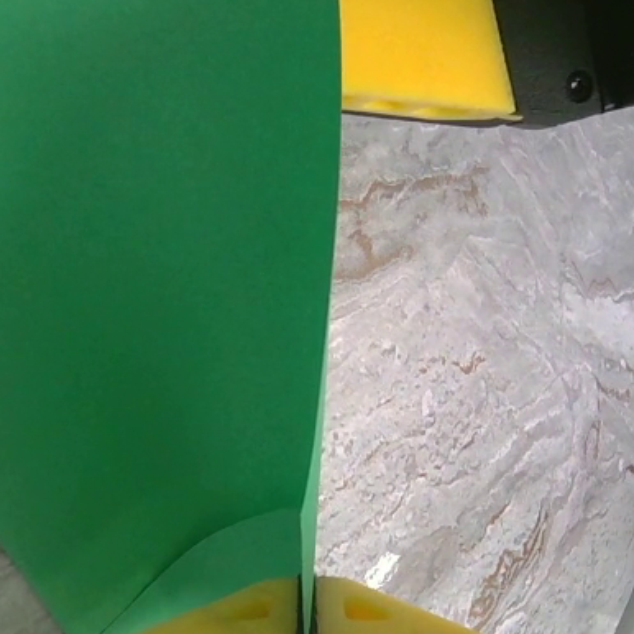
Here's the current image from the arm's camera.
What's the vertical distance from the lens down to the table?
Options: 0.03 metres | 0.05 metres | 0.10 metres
0.10 metres
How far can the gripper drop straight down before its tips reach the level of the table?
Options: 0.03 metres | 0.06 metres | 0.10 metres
0.03 metres
